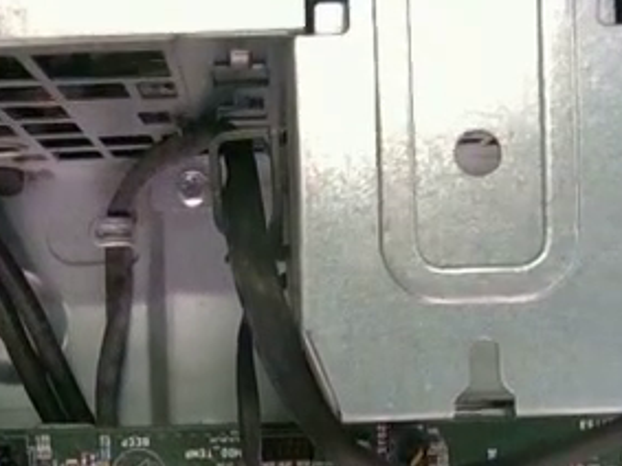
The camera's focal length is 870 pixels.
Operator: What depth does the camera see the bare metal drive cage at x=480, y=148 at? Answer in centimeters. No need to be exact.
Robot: 12 cm
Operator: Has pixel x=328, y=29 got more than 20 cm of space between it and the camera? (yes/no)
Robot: no
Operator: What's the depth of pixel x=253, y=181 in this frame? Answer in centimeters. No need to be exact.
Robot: 14 cm
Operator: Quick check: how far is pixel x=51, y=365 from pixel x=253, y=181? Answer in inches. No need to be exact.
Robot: 4 in
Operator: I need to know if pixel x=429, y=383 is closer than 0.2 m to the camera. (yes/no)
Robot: yes
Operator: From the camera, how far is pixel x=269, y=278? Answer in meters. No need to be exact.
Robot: 0.13 m
